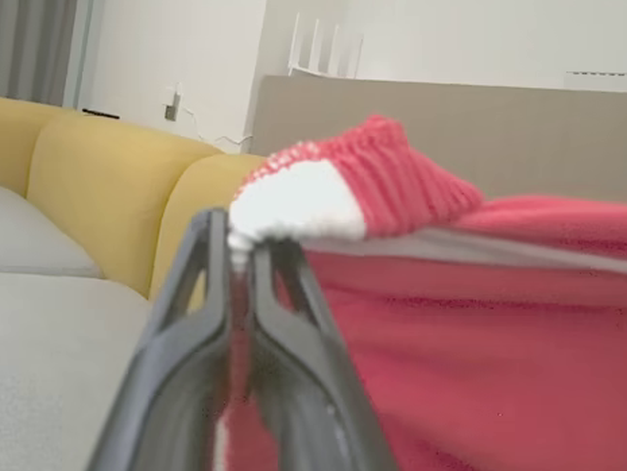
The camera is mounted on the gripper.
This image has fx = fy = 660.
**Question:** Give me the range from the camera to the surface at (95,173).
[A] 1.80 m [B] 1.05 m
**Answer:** [A]

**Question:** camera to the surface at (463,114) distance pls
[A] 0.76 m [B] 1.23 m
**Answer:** [B]

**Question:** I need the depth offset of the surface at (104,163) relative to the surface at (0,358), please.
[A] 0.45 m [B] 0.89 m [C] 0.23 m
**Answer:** [B]

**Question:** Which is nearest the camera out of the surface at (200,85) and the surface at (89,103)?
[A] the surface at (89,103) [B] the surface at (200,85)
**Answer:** [B]

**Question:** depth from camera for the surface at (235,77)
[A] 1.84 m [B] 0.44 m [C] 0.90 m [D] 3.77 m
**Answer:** [A]

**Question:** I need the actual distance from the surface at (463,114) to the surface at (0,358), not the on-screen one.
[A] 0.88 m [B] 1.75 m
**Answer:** [A]

